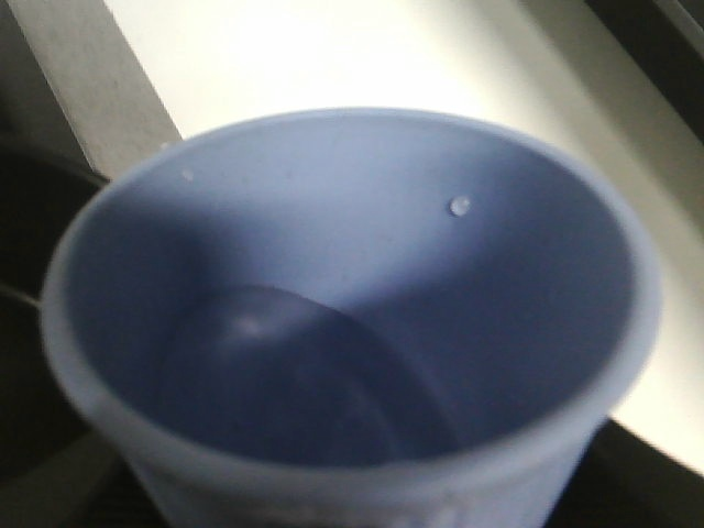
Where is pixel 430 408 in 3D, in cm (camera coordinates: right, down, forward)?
(1.6, 3.3, 11.5)

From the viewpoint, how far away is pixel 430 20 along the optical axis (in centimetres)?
33.3

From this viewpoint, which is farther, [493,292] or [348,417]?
[348,417]

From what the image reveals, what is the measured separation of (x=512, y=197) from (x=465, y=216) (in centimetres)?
1.1

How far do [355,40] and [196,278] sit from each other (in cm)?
30.2

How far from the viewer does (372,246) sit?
0.11 metres

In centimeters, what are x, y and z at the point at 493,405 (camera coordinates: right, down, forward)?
(2.7, 3.0, 10.7)

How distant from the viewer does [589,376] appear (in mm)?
77

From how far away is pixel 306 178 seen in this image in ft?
0.33

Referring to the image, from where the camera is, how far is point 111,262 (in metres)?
0.08

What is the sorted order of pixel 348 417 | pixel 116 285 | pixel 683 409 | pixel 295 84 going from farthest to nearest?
pixel 295 84, pixel 683 409, pixel 348 417, pixel 116 285

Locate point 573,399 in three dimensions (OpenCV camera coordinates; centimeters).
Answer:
(2.7, 1.9, 6.8)

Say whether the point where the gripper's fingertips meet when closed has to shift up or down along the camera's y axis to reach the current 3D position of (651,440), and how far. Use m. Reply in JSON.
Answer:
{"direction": "down", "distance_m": 0.073}

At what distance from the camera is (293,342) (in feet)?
0.38

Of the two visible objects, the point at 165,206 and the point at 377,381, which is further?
the point at 377,381

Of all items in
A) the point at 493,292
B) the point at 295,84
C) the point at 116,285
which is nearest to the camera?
the point at 116,285

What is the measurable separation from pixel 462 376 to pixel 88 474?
2.92 inches

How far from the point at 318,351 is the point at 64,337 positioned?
0.216ft

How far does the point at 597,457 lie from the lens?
0.227 ft

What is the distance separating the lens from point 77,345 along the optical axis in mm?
60

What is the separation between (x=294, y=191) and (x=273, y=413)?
4.3 centimetres

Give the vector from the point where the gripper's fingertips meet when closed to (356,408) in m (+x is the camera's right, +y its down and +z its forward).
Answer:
(-0.001, 0.005, 0.009)

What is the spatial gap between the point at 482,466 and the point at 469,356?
5.3 cm

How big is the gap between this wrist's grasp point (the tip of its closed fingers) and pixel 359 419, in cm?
1.2

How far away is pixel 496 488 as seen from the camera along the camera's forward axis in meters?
0.07

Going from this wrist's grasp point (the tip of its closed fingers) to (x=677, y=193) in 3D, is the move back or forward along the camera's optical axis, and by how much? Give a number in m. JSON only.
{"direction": "forward", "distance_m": 0.162}

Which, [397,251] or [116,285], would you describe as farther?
[397,251]
